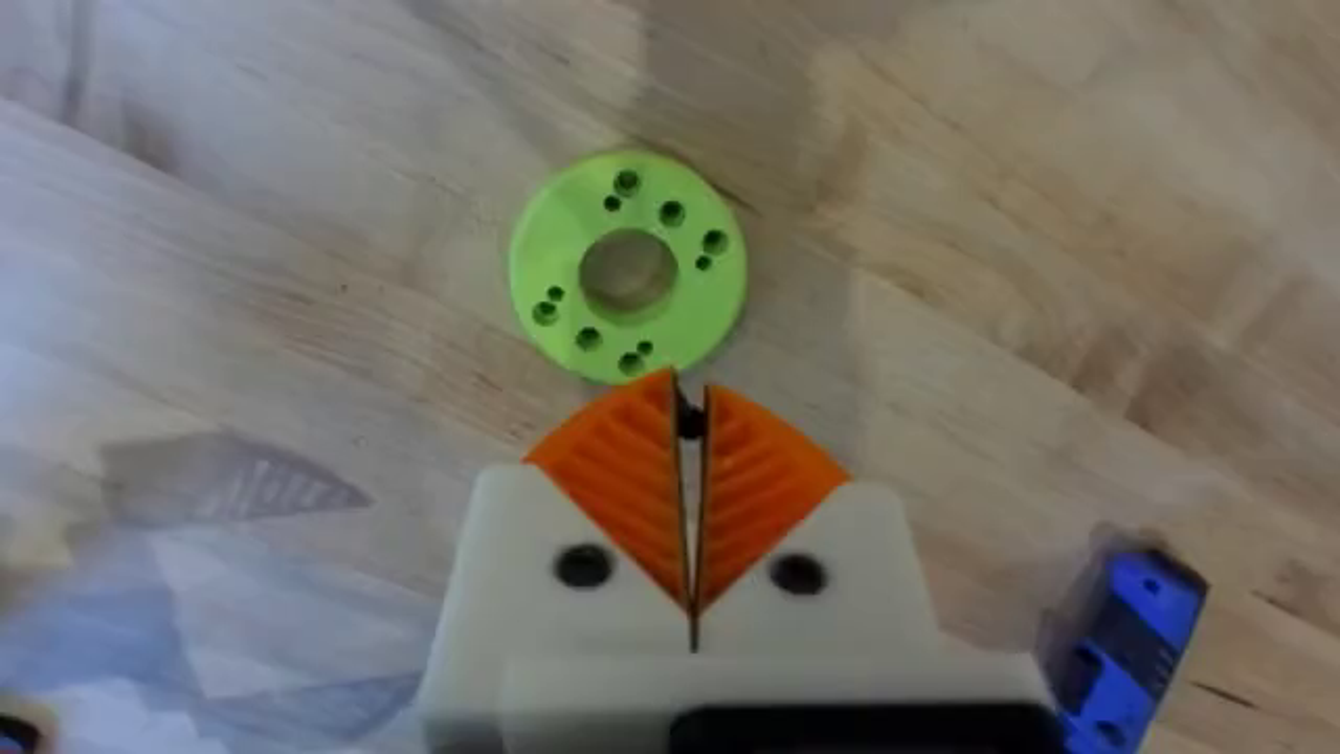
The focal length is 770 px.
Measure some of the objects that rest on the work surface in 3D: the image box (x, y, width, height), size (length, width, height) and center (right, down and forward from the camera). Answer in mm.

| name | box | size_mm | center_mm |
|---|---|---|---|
| green plastic ring | [509, 151, 238, 232] | [86, 84, 19] | [-16, -42, 291] |

